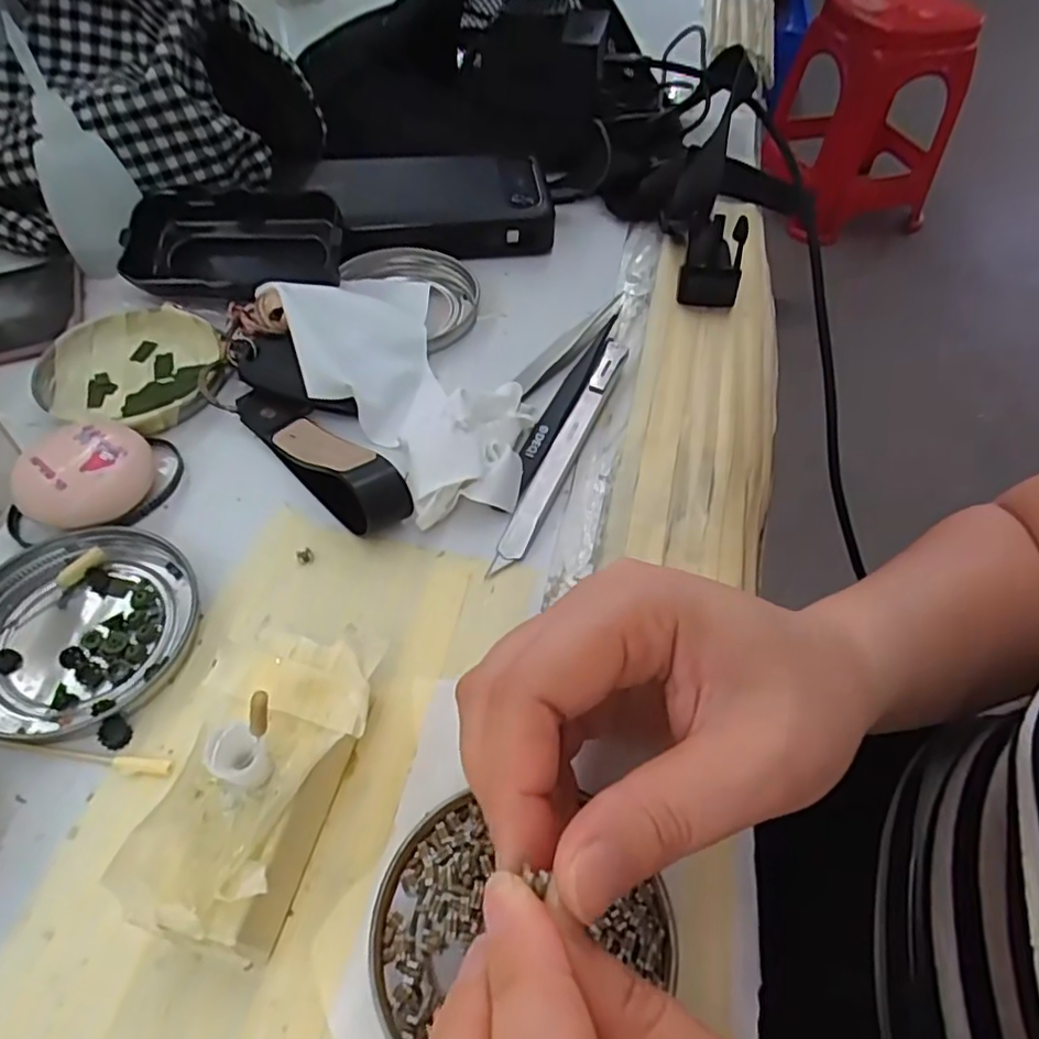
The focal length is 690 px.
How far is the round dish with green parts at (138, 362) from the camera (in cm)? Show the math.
Edges: (38, 359), (218, 359)
Real span ≈ 8.4 cm
Apparent span = 218 - 38 = 180 px
Depth = focal length × real span / apparent span = 690 × 8.4 / 180 = 32.2 cm
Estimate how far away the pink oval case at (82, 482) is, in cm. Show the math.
Edges: (10, 476), (154, 476)
Real span ≈ 5.6 cm
Apparent span = 154 - 10 = 144 px
Depth = focal length × real span / apparent span = 690 × 5.6 / 144 = 26.8 cm
